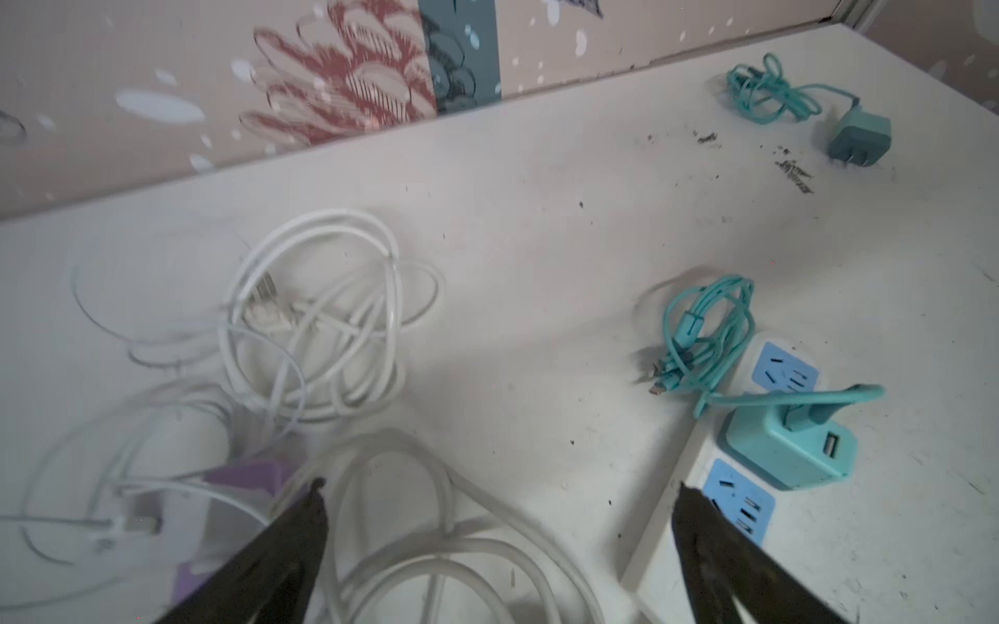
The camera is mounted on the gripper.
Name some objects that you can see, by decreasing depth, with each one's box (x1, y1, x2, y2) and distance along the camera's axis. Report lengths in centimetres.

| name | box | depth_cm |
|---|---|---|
| teal cable | [726, 53, 860, 125] | 40.8 |
| teal charger | [828, 104, 891, 167] | 35.0 |
| white cable | [218, 209, 444, 423] | 27.7 |
| teal cable | [653, 275, 755, 419] | 23.7 |
| white cable | [271, 430, 604, 624] | 19.9 |
| white power strip | [621, 332, 817, 624] | 18.0 |
| teal charger | [711, 384, 885, 490] | 16.6 |

